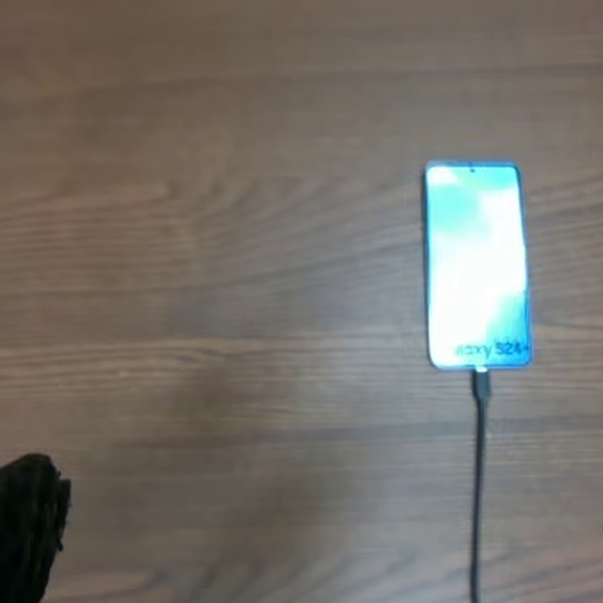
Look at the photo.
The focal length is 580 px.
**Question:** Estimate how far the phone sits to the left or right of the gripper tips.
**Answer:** right 10.1 cm

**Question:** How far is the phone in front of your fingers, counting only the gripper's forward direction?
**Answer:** about 31.3 cm

